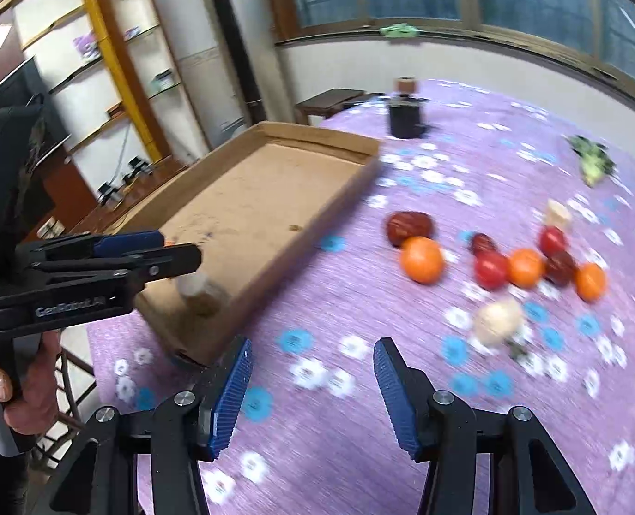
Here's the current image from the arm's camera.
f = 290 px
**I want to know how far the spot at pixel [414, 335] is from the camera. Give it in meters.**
0.187 m.

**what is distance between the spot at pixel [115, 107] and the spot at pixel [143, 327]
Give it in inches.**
75.4 in.

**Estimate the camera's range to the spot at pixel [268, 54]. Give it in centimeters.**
152.9 cm.

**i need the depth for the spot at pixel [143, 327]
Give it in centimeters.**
22.8 cm.

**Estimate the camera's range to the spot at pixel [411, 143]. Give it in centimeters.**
37.1 cm.

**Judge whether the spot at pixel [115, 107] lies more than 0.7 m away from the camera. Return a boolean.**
True

